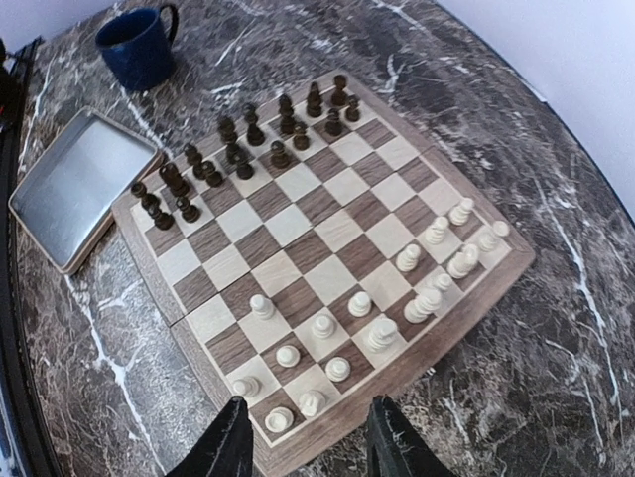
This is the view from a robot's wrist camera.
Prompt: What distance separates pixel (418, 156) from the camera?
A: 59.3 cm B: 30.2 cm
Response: B

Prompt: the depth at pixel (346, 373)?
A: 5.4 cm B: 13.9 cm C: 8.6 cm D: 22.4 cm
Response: D

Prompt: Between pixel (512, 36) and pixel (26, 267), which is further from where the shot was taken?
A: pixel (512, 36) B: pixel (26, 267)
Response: A

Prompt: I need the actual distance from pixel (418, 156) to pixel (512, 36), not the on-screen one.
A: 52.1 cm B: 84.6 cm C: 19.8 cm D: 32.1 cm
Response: D

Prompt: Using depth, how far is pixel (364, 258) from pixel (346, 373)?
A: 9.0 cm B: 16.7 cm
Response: A

